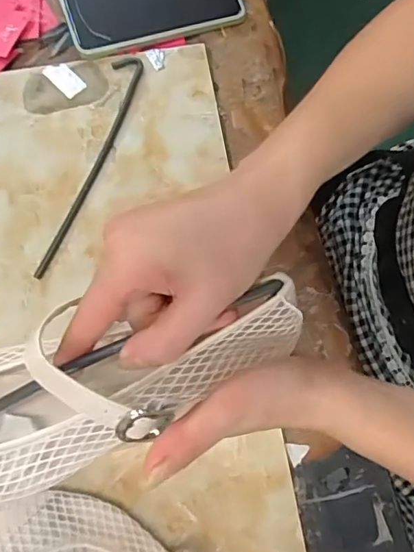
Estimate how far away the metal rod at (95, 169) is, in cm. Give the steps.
Endpoints: (125, 58), (43, 277)
Physical span ≈ 20.7 cm
Span in the image = sqrt((125 - 43)^2 + (277 - 58)^2) = 234 px
Focal length ≈ 500 px
Distance = focal length * physical span / span in the image = 500 * 20.7 / 234 = 44.2 cm
